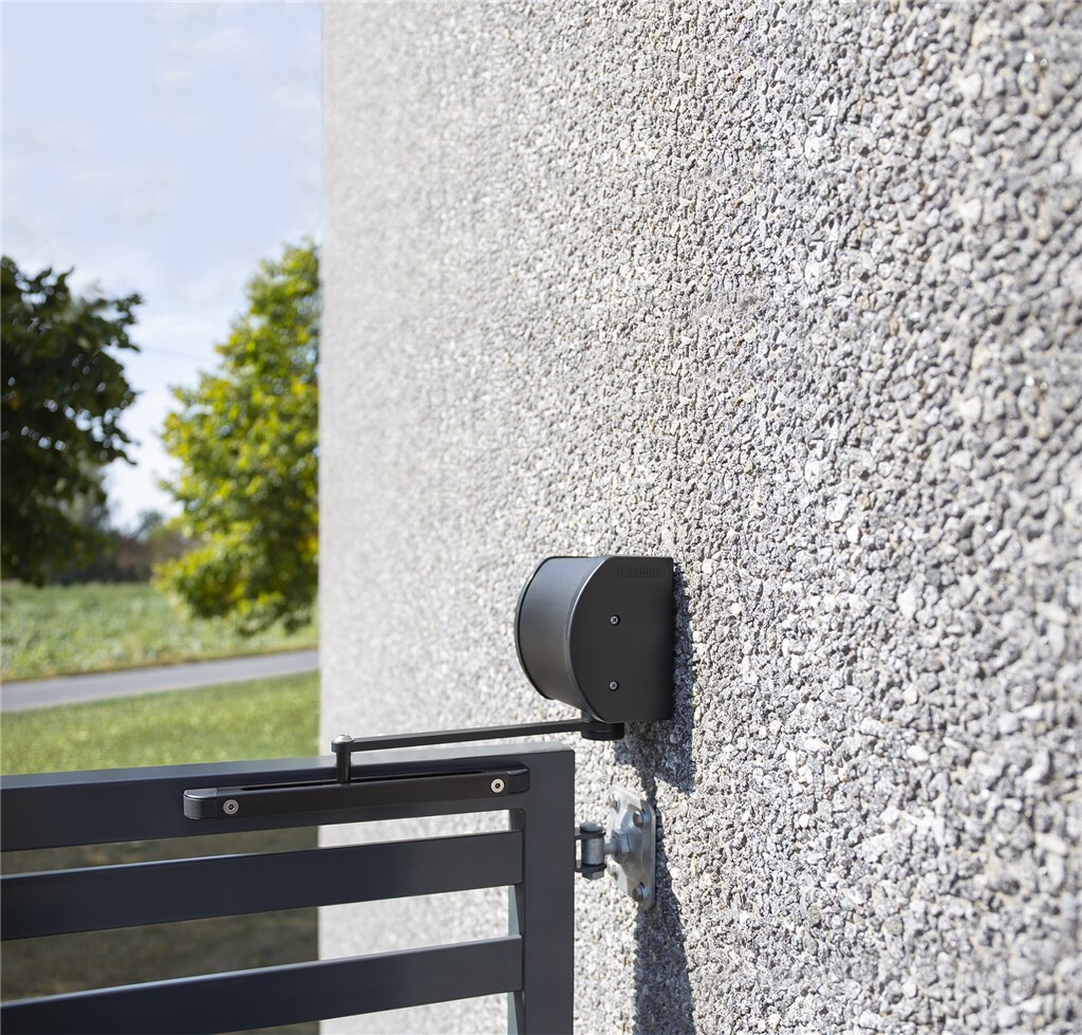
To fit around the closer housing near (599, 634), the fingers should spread 0.14m.
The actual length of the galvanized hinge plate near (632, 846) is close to 0.11m.
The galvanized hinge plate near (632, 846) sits 1.29m from the camera.
